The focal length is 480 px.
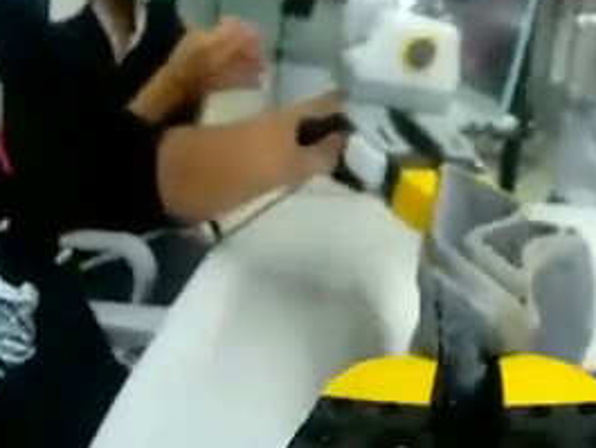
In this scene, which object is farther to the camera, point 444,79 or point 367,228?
point 367,228

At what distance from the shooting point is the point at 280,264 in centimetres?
47.8

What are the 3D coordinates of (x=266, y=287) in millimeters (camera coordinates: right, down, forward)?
(-30, 57, 433)

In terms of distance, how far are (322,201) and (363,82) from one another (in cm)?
34.9

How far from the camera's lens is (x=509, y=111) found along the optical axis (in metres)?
0.603

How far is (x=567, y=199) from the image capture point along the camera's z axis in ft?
7.515

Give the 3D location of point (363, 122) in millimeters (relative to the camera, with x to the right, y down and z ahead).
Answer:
(44, -69, 318)

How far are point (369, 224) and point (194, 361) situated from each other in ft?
1.070

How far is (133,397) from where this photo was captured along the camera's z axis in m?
0.285

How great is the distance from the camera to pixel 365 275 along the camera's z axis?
46.0cm

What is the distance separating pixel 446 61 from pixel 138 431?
0.315 meters

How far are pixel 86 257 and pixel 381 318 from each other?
0.478 meters

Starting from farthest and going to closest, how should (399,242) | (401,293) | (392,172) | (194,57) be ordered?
(194,57) > (399,242) > (401,293) > (392,172)

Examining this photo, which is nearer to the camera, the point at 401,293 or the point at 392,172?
the point at 392,172

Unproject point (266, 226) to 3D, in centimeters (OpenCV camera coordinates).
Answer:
(-3.7, 0.3, 56.4)

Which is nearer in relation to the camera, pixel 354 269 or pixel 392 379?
pixel 392 379

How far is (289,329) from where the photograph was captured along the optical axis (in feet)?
1.222

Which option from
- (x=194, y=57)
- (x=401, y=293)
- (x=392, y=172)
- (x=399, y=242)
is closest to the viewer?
(x=392, y=172)

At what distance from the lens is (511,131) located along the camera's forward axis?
59.8cm

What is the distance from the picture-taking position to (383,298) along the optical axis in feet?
1.379

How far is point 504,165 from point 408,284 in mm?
453

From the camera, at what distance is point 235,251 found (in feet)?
1.632
